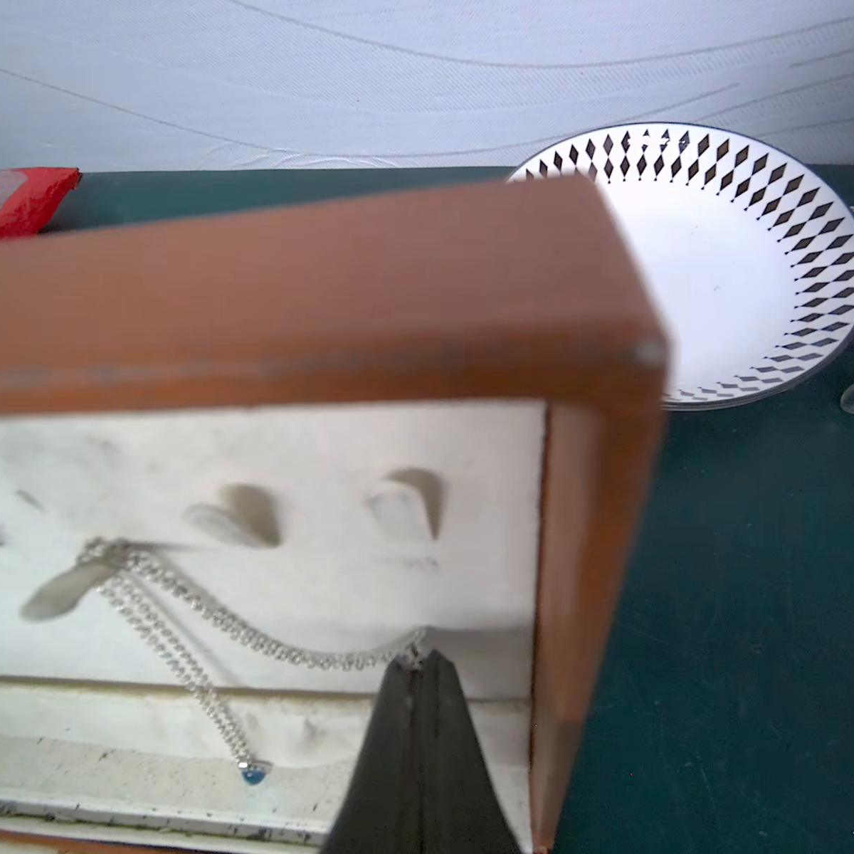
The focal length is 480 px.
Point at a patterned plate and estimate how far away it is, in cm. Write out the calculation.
Location: (744, 235)
Endpoints: (631, 124), (805, 377)
Size in pixels = sqrt((805 - 631)^2 + (377 - 124)^2) = 307 px
Actual size: about 18.8 cm
Depth = focal length * actual size / size in pixels = 480 * 18.8 / 307 = 29.4 cm
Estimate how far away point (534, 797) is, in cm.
13.9
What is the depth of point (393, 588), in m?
0.089
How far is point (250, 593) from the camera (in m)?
0.095
